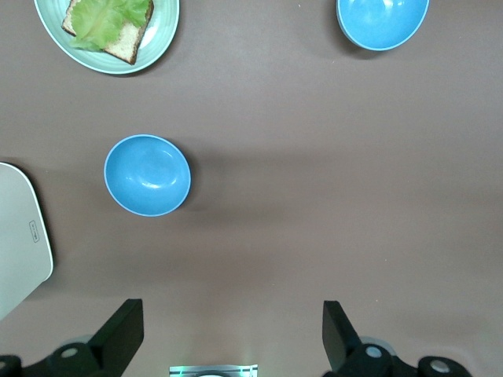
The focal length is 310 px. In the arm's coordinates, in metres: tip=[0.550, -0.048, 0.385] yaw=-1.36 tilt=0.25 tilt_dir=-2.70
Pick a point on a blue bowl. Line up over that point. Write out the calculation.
Blue bowl: at (147, 172)
Going straight down, the gripper lands at: (234, 153)
Gap right in the picture ~ -0.151 m
Gap up in the picture ~ -0.025 m
Picture right, in the arm's axes = (cos(yaw), sin(yaw)) = (cos(-1.36), sin(-1.36)) = (0.209, -0.978)
Picture up, in the arm's axes = (-sin(yaw), cos(yaw)) = (0.978, 0.209)
Move = gap right * picture right + gap up * picture up = -0.151 * (0.209, -0.978) + (-0.025) * (0.978, 0.209) = (-0.056, 0.142) m
New position = tip + move = (0.550, -0.048) + (-0.056, 0.142) = (0.494, 0.094) m
Distance to move = sqrt((-0.056)**2 + 0.142**2) = 0.153 m
Lined up to begin with (within 0.02 m)? 0.153 >= 0.02, so no
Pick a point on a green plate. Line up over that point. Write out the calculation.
Green plate: at (159, 33)
Going straight down, the gripper lands at: (234, 153)
Gap right in the picture ~ -0.107 m
Gap up in the picture ~ 0.193 m
Picture right, in the arm's axes = (cos(yaw), sin(yaw)) = (cos(-1.36), sin(-1.36)) = (0.209, -0.978)
Picture up, in the arm's axes = (-sin(yaw), cos(yaw)) = (0.978, 0.209)
Move = gap right * picture right + gap up * picture up = -0.107 * (0.209, -0.978) + 0.193 * (0.978, 0.209) = (0.166, 0.145) m
New position = tip + move = (0.550, -0.048) + (0.166, 0.145) = (0.716, 0.097) m
Distance to move = sqrt(0.166**2 + 0.145**2) = 0.220 m
Lined up to begin with (within 0.02 m)? 0.220 >= 0.02, so no
